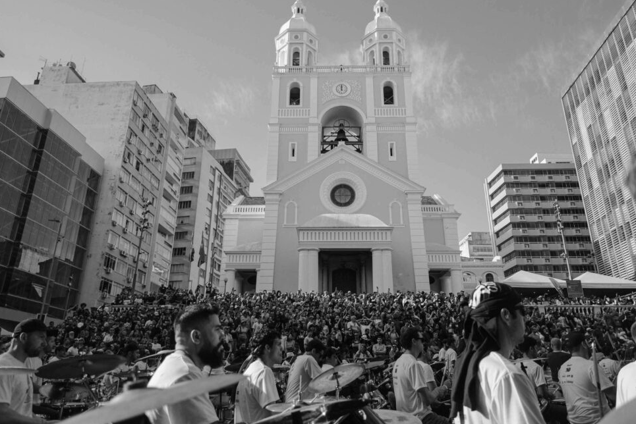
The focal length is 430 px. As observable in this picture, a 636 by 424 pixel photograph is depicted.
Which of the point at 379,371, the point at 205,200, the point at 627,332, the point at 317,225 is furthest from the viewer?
the point at 205,200

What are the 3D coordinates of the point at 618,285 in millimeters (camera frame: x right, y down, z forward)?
(15636, 3820, 22250)

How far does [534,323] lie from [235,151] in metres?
68.1

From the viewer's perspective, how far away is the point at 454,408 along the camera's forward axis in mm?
2280

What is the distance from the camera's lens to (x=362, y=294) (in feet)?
67.2

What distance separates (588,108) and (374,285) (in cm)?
3315

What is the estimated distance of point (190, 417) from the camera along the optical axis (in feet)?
8.43

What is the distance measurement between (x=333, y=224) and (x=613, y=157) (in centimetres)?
2849

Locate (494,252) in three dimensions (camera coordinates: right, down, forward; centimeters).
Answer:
(2749, 630, 6680)

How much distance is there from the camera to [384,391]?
8.90m

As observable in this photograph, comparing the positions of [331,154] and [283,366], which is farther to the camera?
[331,154]

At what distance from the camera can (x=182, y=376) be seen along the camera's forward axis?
8.57 feet

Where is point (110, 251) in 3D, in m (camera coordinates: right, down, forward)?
(-17.04, 3.27, 35.65)

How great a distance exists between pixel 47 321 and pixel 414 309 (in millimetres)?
24794

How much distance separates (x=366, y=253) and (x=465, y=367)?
79.1 ft

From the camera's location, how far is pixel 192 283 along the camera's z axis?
56.6 m

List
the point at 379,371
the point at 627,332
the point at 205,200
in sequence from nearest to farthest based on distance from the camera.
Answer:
the point at 379,371, the point at 627,332, the point at 205,200

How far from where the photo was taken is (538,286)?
2106cm

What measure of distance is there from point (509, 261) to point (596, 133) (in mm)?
25075

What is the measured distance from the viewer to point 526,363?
19.8ft

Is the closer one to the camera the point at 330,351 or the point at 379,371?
the point at 330,351

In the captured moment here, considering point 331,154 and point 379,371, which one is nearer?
point 379,371

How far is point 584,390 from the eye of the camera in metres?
5.03
